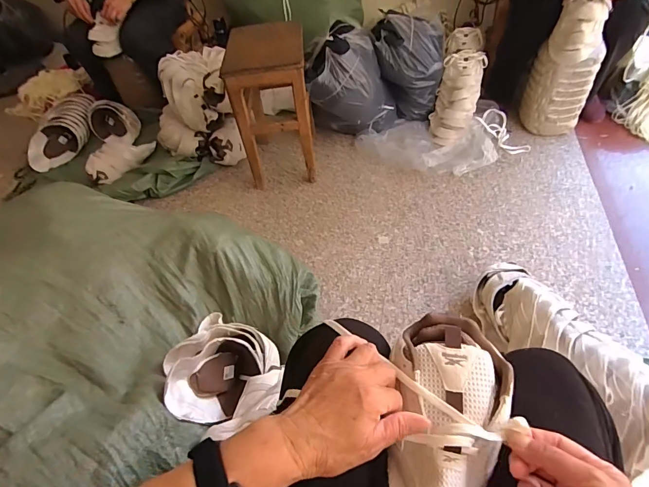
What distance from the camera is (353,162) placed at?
135.9cm

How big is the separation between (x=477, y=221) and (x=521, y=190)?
217mm

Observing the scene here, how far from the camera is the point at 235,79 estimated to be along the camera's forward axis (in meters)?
1.001

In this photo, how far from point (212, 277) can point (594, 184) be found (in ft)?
4.055

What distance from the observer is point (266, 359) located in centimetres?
77.6

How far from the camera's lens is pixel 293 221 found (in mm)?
1177

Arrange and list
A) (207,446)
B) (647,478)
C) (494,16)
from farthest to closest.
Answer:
(494,16), (647,478), (207,446)

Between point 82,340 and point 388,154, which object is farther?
point 388,154

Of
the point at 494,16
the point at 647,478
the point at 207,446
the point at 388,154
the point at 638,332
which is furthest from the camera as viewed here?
the point at 494,16

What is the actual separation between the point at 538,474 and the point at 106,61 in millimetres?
1859

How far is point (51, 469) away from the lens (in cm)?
47.5

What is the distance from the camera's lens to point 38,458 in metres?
0.479

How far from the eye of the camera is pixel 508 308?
803 millimetres

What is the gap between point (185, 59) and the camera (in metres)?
1.371

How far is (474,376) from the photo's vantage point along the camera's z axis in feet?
1.149

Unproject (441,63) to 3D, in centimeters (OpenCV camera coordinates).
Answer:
(42.8, -66.2, 135.2)

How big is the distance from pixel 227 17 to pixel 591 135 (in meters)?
1.796

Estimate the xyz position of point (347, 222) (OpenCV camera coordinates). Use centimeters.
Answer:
(7.3, -6.6, 115.5)

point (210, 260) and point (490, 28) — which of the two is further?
point (490, 28)

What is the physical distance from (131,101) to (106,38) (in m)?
0.265

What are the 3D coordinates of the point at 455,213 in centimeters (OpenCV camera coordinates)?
(40.9, -9.4, 115.3)

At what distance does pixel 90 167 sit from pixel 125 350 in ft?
2.659

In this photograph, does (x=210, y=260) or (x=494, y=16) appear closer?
(x=210, y=260)
